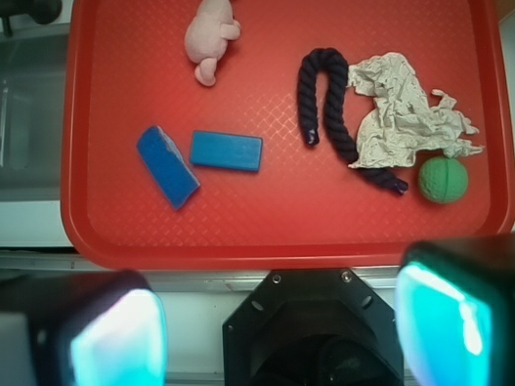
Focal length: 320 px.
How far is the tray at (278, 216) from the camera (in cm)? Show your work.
True span ≈ 40.9 cm
Edges: (64, 113), (507, 102)
Apparent span = √((507 - 64)² + (113 - 102)²) = 443 px
Distance from the camera = focal length · true span / apparent span = 320 · 40.9 / 443 = 29.5 cm
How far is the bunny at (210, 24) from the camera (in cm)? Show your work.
True span ≈ 4.3 cm
Edges: (194, 18), (239, 35)
Apparent span = √((239 - 194)² + (35 - 18)²) = 48 px
Distance from the camera = focal length · true span / apparent span = 320 · 4.3 / 48 = 28.7 cm
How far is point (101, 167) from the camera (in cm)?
29.2
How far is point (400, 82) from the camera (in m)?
0.282
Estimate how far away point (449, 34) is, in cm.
31.0
